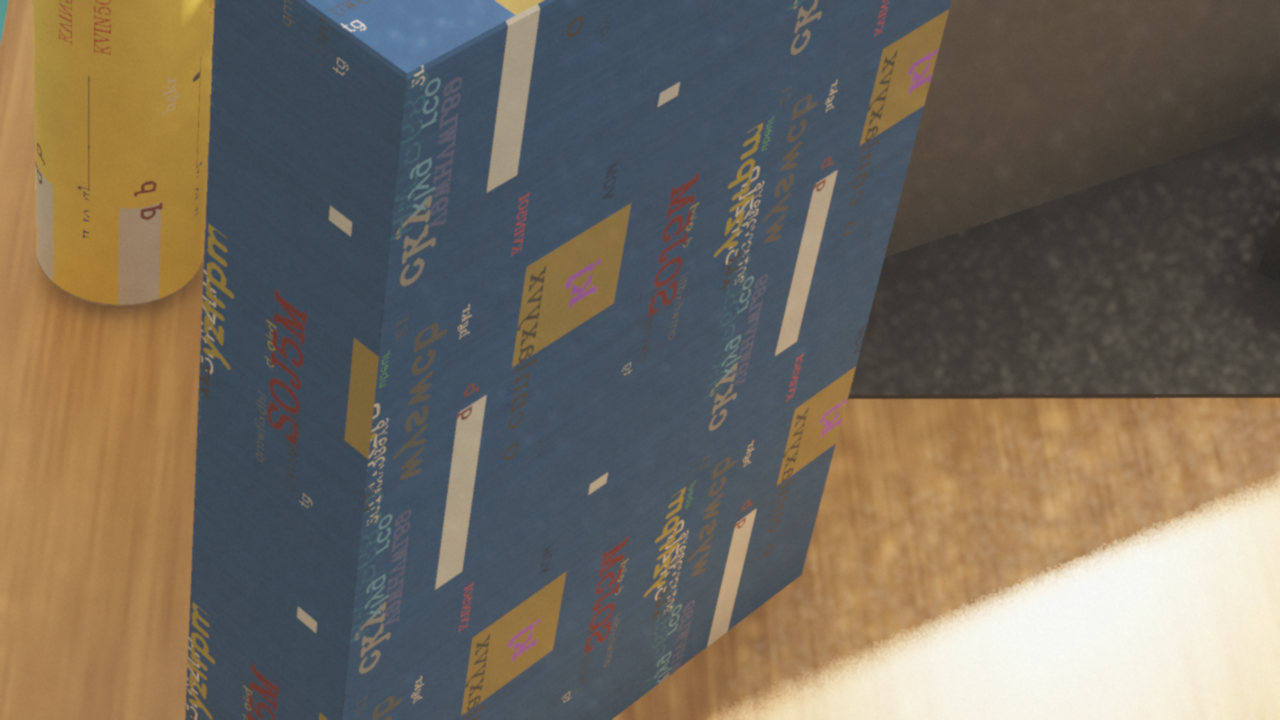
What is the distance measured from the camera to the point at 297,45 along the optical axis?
0.574 m

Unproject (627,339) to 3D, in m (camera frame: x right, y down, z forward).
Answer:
(-0.003, -0.005, 0.690)

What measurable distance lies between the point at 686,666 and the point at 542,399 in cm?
18.7

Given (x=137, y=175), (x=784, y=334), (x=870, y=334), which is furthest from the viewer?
(x=870, y=334)

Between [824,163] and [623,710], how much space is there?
18.9cm

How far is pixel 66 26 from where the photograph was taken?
836 mm

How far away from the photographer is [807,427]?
0.807 meters

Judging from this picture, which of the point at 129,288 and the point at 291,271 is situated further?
the point at 129,288

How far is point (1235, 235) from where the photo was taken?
3.321ft

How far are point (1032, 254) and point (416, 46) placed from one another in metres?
0.466

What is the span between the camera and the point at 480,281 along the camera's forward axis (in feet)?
2.034

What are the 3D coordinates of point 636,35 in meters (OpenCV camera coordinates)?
(-0.001, -0.069, 0.611)

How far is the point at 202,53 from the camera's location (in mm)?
859

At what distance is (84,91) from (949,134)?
0.936 feet

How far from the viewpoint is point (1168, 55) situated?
3.255 ft

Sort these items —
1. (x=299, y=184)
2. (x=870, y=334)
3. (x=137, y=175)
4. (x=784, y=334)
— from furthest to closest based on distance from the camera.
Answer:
1. (x=870, y=334)
2. (x=137, y=175)
3. (x=784, y=334)
4. (x=299, y=184)

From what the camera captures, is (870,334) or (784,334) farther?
(870,334)

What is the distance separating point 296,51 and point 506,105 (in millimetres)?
44

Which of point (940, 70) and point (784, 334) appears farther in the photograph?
point (940, 70)

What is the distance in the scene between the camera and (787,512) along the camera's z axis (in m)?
0.832

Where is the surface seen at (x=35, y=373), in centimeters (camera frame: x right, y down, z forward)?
(-18.7, 0.4, 88.8)

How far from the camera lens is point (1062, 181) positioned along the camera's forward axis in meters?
1.008

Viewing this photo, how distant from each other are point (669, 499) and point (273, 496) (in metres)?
0.136
